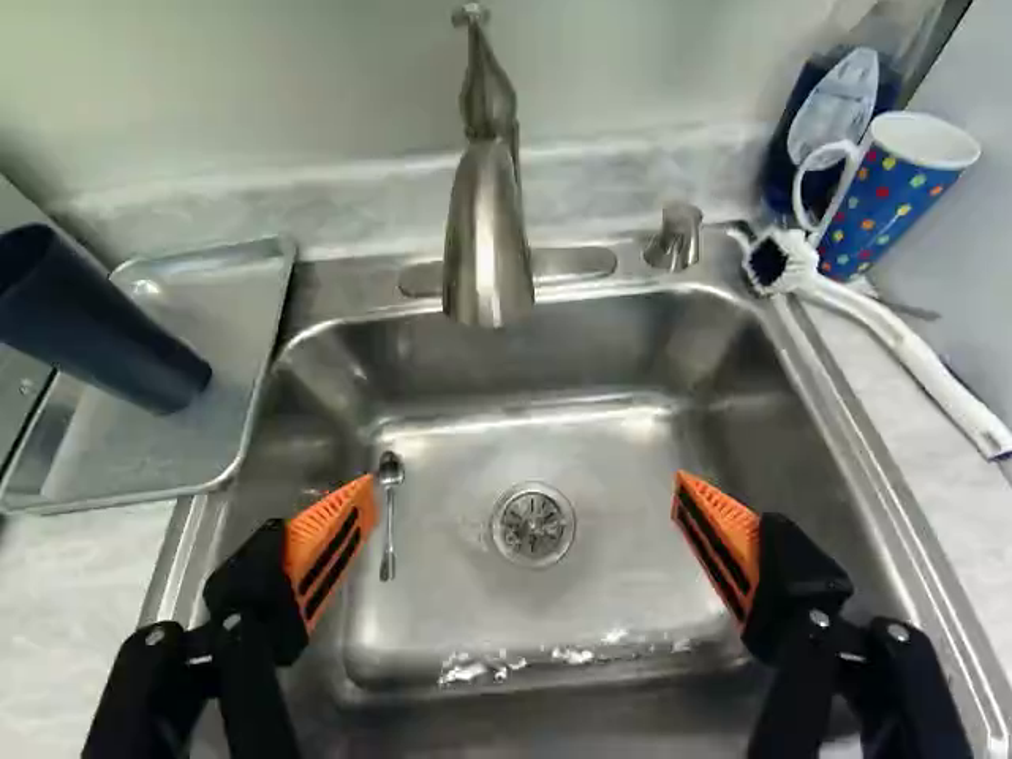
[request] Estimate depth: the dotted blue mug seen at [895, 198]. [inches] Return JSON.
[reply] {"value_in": 12.8}
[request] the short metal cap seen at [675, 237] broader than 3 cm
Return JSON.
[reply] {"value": true}
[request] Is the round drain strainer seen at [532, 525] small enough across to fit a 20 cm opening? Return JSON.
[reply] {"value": true}
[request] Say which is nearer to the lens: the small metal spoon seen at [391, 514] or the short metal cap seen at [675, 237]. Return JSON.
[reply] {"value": "short metal cap"}
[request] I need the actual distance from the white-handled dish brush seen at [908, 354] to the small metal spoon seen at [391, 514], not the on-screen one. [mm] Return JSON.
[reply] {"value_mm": 619}
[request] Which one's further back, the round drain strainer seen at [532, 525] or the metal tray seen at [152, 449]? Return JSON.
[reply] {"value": "round drain strainer"}
